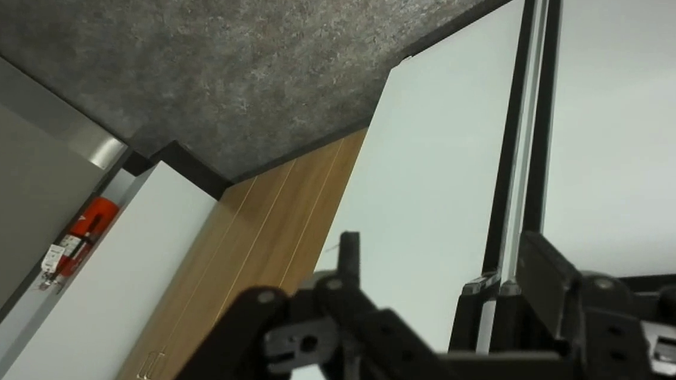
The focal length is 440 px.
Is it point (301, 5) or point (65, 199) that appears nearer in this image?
point (301, 5)

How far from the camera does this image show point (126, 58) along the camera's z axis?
6.989 feet

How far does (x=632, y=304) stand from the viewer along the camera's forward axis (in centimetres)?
11.2

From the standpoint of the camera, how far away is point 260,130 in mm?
2236

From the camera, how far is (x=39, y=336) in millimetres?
2082

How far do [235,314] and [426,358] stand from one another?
0.160 ft

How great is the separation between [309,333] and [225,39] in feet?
6.057

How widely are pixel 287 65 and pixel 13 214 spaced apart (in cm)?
178.7

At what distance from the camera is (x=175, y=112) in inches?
93.98

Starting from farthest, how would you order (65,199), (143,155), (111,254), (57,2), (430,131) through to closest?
1. (143,155)
2. (65,199)
3. (111,254)
4. (57,2)
5. (430,131)

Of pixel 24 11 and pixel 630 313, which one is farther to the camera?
pixel 24 11

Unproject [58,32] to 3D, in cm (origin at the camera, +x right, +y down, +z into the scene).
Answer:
(-132.2, -74.7, 215.0)

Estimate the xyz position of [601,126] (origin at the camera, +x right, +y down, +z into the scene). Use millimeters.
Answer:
(408, -98, 663)

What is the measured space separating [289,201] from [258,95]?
19.93 inches

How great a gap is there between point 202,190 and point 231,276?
40.08 inches

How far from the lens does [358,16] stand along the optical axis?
1476 mm

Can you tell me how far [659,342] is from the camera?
4.33 inches

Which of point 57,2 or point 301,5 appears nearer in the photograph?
point 301,5

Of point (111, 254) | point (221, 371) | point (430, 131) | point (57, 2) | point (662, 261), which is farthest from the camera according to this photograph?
point (111, 254)

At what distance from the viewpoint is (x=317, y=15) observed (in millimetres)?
1533

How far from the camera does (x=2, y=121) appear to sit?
251.5 cm

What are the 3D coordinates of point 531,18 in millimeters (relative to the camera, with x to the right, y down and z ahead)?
(446, -396, 1000)

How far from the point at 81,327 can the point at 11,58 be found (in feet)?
5.033
